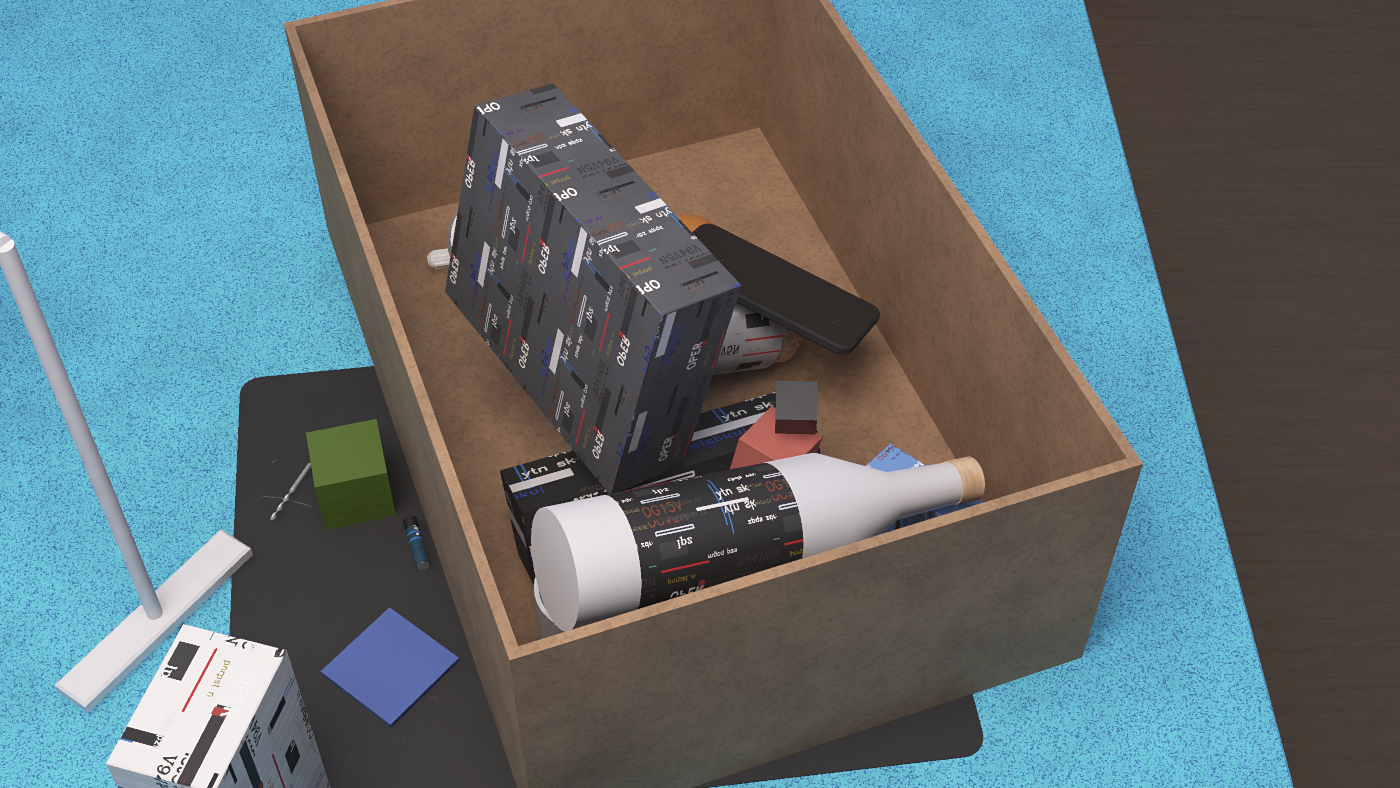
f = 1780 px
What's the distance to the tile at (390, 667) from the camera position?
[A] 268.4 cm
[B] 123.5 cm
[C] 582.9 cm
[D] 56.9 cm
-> B
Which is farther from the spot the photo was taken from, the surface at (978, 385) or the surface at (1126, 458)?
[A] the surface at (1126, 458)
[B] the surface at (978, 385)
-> B
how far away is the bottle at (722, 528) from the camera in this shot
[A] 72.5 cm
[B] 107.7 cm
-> B
